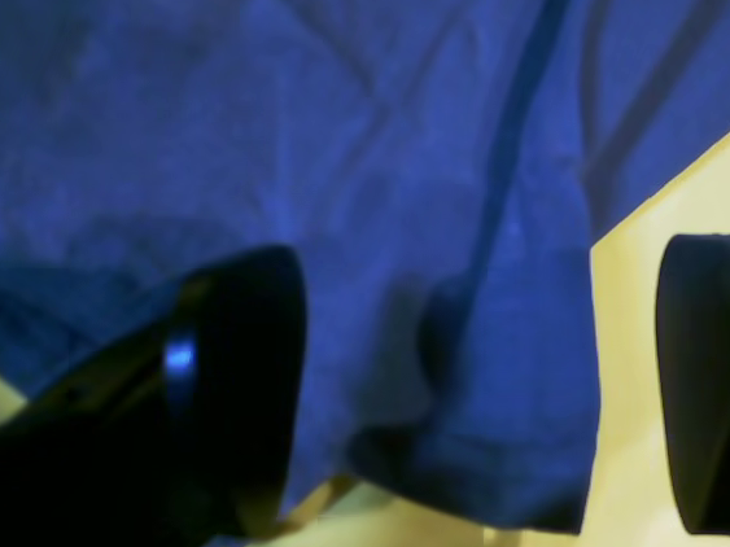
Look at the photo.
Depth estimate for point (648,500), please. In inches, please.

approx. 7.7 inches

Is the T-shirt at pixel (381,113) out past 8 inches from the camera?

no

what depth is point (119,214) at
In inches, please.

approx. 5.7 inches

